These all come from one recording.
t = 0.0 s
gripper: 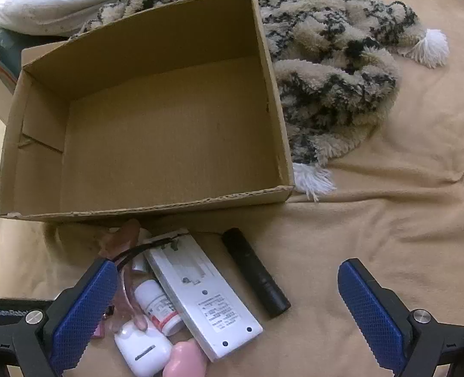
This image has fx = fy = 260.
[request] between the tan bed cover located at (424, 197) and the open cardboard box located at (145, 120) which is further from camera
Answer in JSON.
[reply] {"answer": "open cardboard box"}
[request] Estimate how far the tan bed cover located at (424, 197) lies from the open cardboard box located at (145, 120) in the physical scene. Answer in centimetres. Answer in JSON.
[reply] {"answer_cm": 31.8}
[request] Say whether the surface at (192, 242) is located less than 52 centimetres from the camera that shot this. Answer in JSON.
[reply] {"answer": true}
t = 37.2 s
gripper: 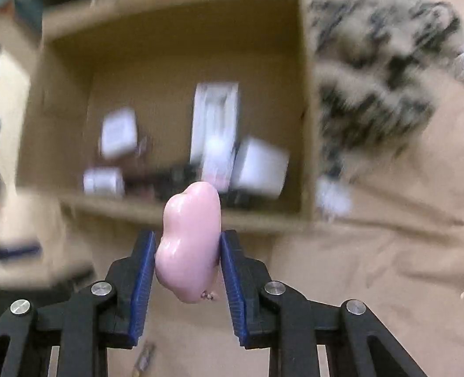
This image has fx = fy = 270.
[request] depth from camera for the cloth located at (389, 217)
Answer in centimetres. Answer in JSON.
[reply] {"answer_cm": 23.8}
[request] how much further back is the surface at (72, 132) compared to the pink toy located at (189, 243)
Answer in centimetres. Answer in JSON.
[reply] {"answer_cm": 18.4}
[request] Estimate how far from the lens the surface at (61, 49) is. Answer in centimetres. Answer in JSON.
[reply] {"answer_cm": 25.1}
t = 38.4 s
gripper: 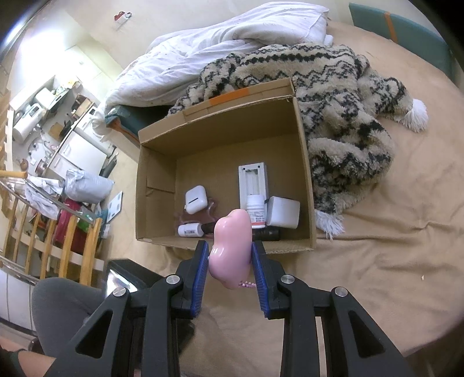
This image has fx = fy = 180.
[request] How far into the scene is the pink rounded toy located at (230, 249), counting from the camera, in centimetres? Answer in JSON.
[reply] {"answer_cm": 11.4}
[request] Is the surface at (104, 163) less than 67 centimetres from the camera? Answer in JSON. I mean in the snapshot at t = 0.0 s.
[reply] {"answer": true}
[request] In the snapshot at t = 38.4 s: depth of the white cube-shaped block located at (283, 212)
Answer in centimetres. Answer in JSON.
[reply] {"answer_cm": 24.5}
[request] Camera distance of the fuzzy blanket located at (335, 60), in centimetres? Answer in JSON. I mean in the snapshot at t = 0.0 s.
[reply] {"answer_cm": 25.4}
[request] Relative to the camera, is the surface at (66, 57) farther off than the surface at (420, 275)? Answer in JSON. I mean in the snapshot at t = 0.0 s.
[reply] {"answer": true}
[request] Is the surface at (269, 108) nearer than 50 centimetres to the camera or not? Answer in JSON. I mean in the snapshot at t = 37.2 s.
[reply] {"answer": true}
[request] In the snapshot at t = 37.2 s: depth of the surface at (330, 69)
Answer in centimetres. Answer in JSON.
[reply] {"answer_cm": 24.2}
